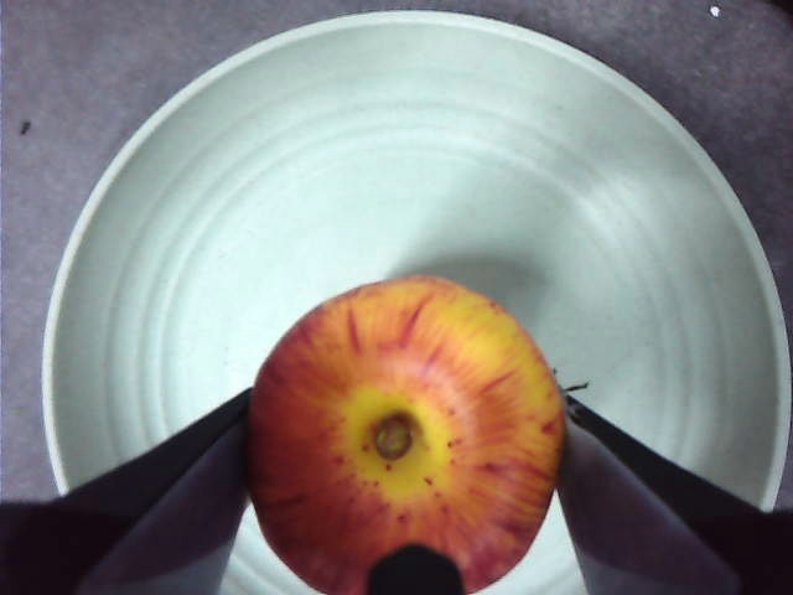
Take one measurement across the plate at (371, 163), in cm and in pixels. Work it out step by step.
Real size: about 18.6 cm
Edge pixels: (67, 247), (767, 265)
Size in pixels = sqrt((767 - 67)^2 + (265 - 247)^2) = 700 px
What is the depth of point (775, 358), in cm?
14.2
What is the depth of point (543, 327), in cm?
16.7
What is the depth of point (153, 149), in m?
0.155
